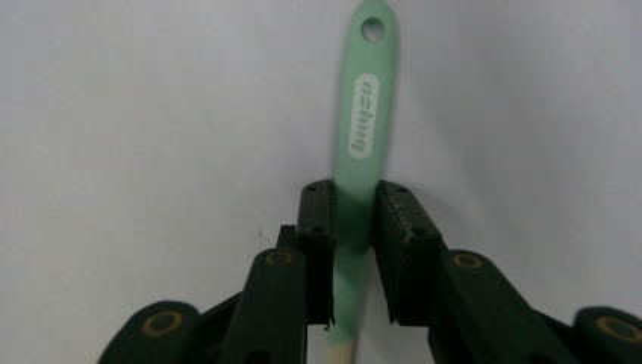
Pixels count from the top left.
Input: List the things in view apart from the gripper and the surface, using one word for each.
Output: handle
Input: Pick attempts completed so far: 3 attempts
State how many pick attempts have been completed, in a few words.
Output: 3 attempts
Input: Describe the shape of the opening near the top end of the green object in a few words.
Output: a round hole
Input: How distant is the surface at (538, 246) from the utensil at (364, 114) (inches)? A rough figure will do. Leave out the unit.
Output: 3
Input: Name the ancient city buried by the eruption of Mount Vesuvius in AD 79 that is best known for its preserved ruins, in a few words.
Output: Pompeii
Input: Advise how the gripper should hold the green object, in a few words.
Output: grip its sides gently
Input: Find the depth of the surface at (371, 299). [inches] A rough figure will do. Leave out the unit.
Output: 4
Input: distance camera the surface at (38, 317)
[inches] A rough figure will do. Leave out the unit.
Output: 5
